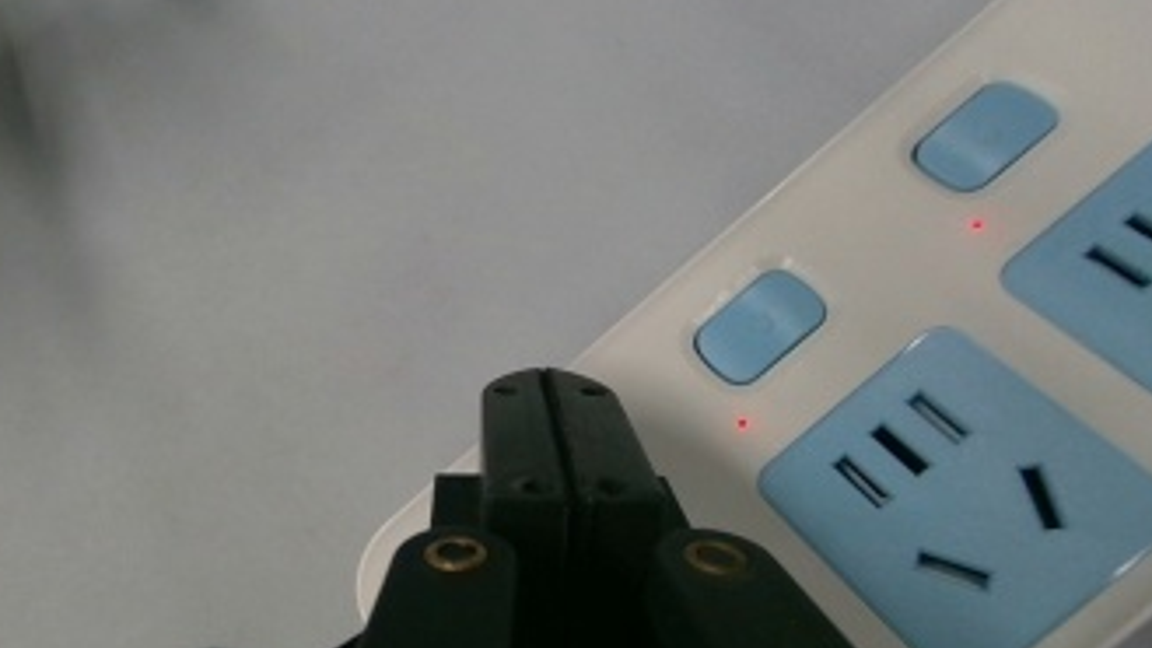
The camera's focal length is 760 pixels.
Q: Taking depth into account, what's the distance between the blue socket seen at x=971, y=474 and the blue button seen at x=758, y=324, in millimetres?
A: roughly 33 millimetres
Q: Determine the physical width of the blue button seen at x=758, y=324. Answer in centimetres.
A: 1.1 centimetres, roughly.
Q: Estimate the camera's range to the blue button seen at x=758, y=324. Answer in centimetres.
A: About 11.1 centimetres from the camera.
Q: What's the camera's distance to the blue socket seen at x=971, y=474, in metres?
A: Roughly 0.095 metres.
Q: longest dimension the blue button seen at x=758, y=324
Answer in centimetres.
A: 1.8 centimetres end to end.
